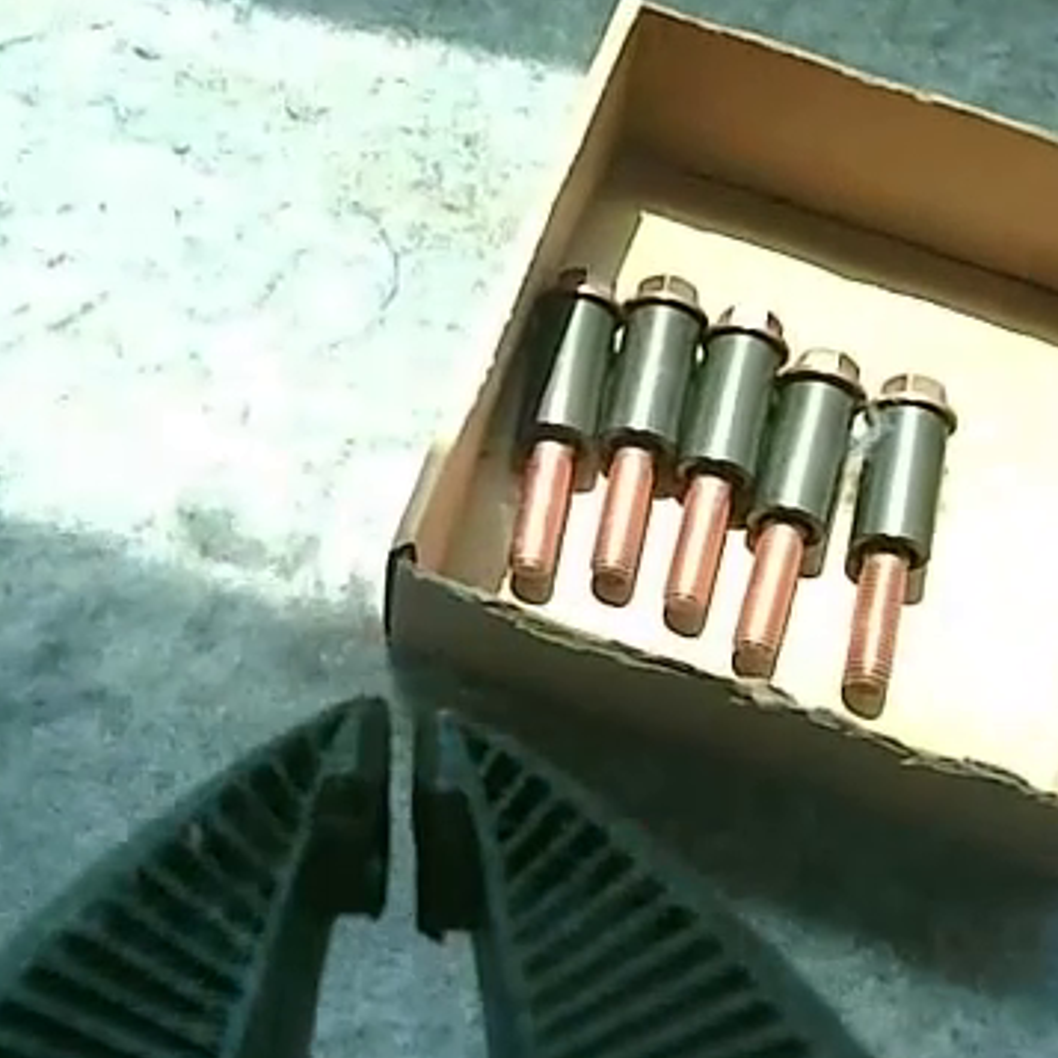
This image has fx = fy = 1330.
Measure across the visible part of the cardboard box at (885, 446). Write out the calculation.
Real span ~ 15.9 cm
Endpoints: (776, 775), (995, 120)
Apparent span = sqrt((995 - 776)**2 + (775 - 120)**2) = 691 px
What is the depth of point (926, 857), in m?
0.278
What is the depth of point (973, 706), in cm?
29.2
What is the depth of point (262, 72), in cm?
35.1
